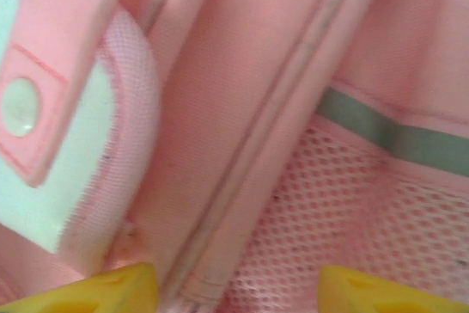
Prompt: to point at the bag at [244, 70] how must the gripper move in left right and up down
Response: 0.2 centimeters right, 5.4 centimeters up

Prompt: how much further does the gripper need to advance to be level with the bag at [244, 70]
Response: 1.5 centimeters

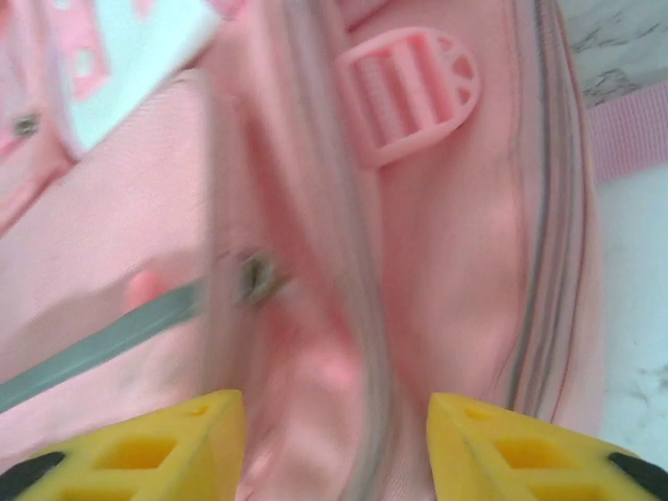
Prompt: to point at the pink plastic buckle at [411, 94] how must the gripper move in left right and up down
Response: 2.3 centimeters right, 6.2 centimeters up

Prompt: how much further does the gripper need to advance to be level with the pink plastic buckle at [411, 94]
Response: 6.7 centimeters

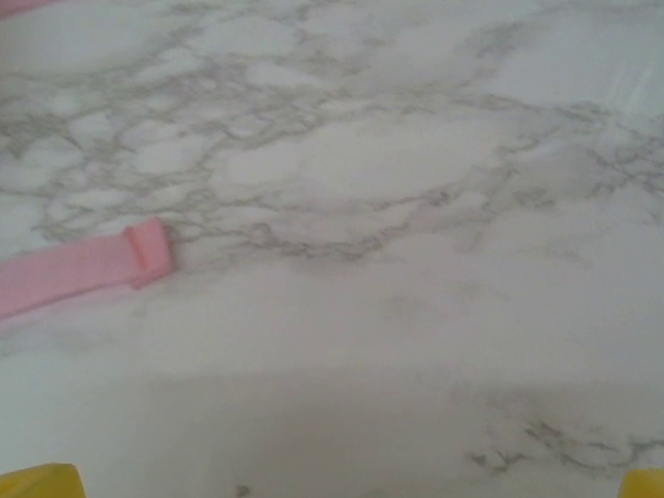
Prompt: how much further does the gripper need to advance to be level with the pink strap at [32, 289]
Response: 10.1 centimeters

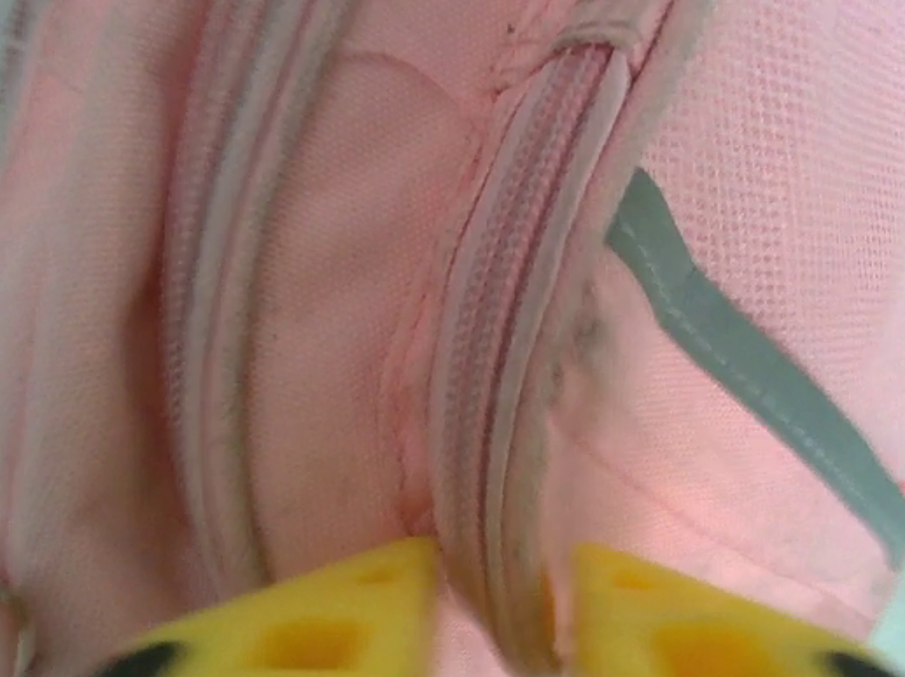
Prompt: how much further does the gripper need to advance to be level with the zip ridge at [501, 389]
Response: 0.5 centimeters

